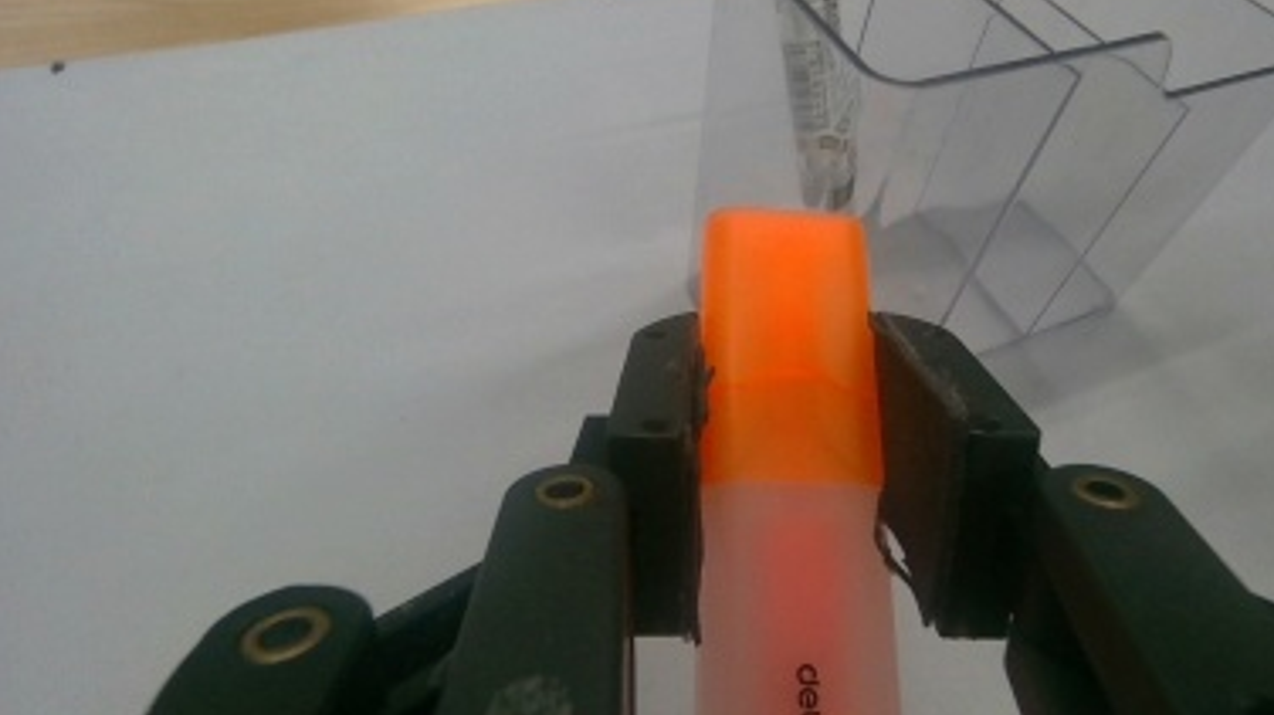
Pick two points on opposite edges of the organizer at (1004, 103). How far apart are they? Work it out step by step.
Actual span ≈ 12.9 cm
Opposite edges: (703, 155), (1235, 155)
Span in the image = 1235 - 703 = 532 px
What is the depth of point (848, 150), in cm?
12.3
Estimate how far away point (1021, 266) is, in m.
0.176
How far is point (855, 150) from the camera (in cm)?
12.2
